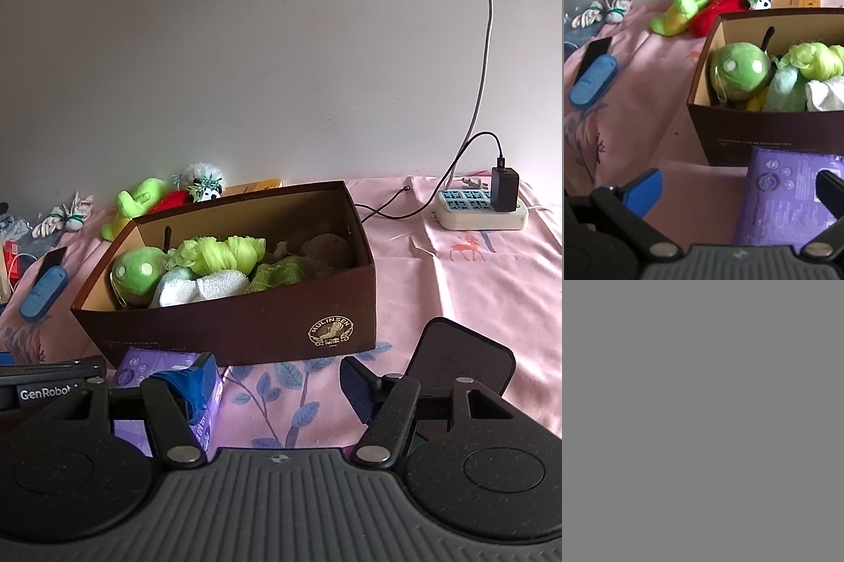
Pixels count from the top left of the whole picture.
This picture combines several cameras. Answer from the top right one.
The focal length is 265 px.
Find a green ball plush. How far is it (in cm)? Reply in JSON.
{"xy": [739, 71], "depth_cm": 31.2}
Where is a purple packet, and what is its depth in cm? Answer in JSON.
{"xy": [787, 202], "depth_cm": 21.8}
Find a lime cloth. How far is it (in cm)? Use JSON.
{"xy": [823, 59], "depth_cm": 31.4}
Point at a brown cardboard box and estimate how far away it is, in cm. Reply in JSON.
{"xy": [840, 117], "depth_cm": 22.9}
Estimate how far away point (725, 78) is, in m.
0.32
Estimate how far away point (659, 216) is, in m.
0.29
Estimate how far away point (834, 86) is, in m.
0.28
